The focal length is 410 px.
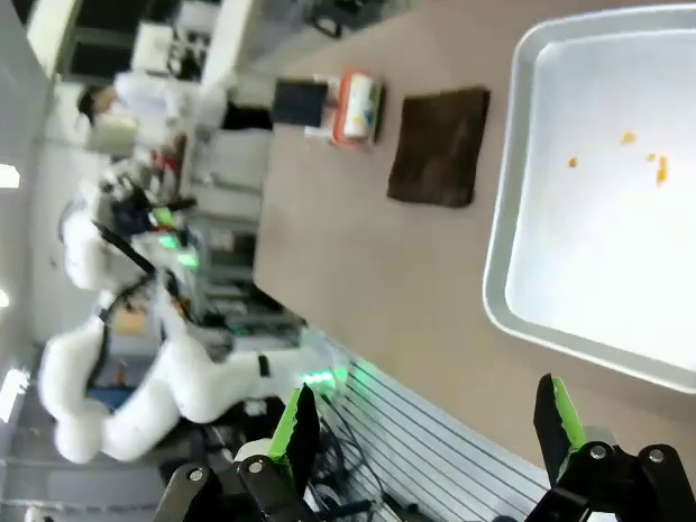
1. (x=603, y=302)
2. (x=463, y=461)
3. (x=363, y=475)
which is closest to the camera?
(x=603, y=302)

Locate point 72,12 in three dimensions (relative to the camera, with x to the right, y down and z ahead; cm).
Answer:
(-377.2, -346.5, 395.3)

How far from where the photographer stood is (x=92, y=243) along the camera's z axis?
2.240ft

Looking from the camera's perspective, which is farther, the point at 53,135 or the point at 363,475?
the point at 53,135

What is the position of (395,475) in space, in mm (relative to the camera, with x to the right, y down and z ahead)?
(98, 432, 747)

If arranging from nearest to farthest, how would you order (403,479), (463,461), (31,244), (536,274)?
(536,274) < (463,461) < (403,479) < (31,244)

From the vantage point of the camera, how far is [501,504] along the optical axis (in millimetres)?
540

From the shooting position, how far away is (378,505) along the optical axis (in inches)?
30.43

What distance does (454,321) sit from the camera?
50.5 cm

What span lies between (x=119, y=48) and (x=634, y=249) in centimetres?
624.2

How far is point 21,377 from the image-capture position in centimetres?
361.5

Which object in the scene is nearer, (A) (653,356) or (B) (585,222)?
(A) (653,356)

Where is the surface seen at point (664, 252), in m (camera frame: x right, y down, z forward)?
(0.286, -0.011, 0.293)

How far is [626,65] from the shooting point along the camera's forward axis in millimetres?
317

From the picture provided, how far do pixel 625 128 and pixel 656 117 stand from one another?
37 millimetres

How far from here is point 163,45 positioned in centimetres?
397.1

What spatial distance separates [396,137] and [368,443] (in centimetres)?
62.8

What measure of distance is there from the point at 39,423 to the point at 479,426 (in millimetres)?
4473

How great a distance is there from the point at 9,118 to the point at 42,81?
1.091 metres

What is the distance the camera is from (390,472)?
0.764m

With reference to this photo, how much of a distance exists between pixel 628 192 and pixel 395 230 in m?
0.348

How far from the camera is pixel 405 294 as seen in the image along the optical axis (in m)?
0.584

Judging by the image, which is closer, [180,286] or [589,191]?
[589,191]
